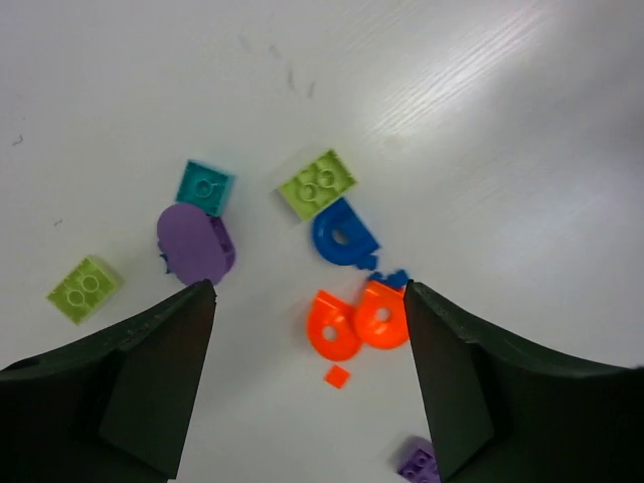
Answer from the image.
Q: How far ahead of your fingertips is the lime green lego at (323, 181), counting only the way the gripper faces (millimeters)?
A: 129
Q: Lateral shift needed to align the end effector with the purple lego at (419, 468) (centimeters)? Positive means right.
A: 8.3
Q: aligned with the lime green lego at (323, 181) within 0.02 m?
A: no
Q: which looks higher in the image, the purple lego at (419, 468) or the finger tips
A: the finger tips
